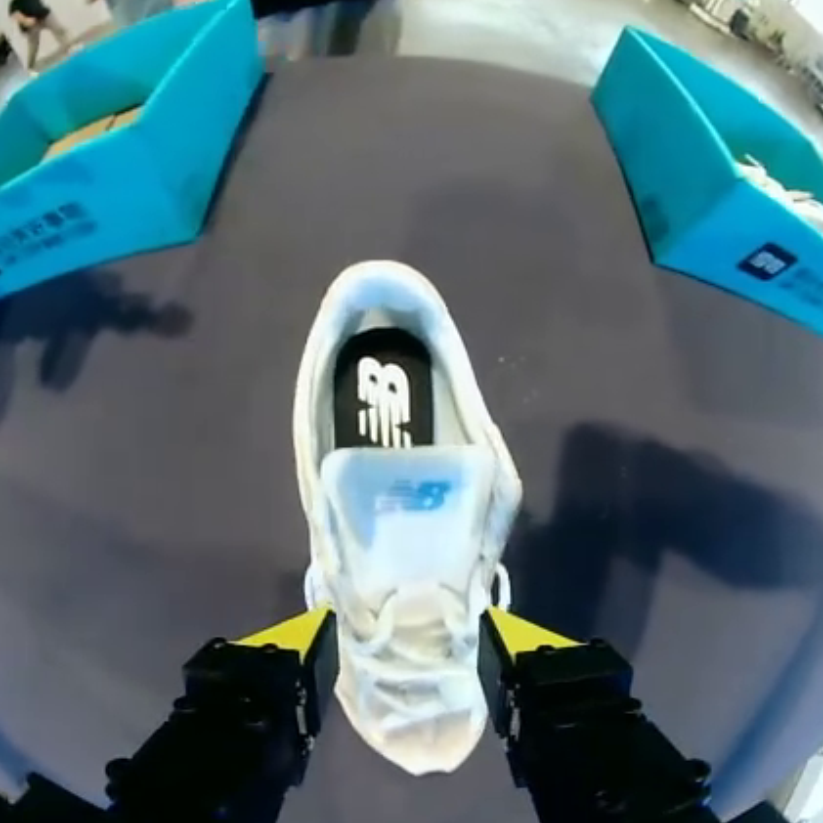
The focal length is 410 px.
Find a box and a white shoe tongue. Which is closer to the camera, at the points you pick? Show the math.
Box: at (732, 237), depth ~ 23.4 cm
White shoe tongue: at (407, 507), depth ~ 15.2 cm
Compare the depths: 15.2 < 23.4
Answer: white shoe tongue
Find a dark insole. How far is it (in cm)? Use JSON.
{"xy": [386, 393], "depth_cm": 23.3}
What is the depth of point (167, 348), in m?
0.267
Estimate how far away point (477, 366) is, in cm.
28.0
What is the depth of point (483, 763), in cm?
24.5
